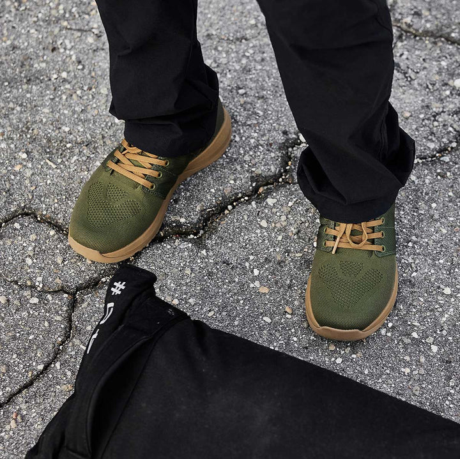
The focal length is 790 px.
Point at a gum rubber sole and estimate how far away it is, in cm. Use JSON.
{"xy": [158, 221], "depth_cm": 105.2}
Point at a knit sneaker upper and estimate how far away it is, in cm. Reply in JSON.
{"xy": [353, 271], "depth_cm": 97.8}
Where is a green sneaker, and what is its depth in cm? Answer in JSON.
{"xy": [135, 196], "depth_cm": 103.2}
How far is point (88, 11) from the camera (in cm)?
124.9
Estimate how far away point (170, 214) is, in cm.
108.7
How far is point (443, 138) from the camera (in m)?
1.114
